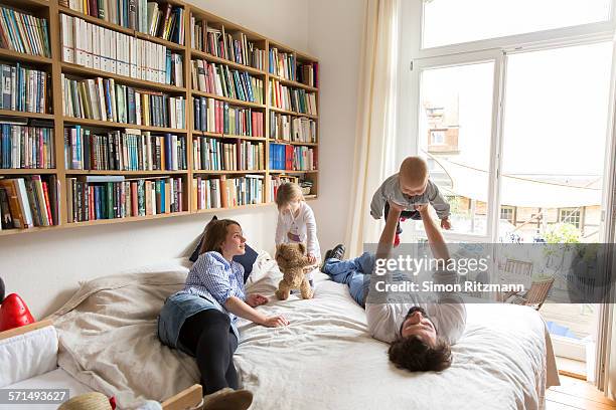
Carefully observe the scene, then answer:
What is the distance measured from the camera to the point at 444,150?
3.20 m

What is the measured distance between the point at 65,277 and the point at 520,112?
3178 millimetres

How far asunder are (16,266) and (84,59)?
1.05 m

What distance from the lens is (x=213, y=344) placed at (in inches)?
56.1

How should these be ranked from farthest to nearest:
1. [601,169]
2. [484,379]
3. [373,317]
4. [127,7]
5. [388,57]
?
[388,57] > [601,169] > [127,7] > [373,317] > [484,379]

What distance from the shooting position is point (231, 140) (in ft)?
9.43

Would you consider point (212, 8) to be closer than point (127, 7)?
No

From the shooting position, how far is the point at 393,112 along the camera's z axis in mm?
3287

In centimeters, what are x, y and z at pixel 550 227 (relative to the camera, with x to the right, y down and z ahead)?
(178, 17, 284)

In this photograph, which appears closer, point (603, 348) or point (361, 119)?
point (603, 348)

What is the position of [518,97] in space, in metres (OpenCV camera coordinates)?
(1.58, -0.80, 2.88)

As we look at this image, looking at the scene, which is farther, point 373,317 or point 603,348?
point 603,348

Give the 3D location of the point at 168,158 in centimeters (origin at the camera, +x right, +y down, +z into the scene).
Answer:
(-85, -29, 236)

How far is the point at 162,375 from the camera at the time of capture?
1.41 metres

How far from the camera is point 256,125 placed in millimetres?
3033

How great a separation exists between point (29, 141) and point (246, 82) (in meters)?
1.55

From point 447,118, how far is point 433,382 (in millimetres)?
2367

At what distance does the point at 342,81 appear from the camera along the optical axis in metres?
3.61

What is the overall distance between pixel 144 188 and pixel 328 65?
2219mm

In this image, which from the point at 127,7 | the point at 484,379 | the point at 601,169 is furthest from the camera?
the point at 601,169

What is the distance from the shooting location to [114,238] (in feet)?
7.35

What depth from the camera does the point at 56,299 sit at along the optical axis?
1.99 meters

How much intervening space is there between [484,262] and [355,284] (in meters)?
1.29
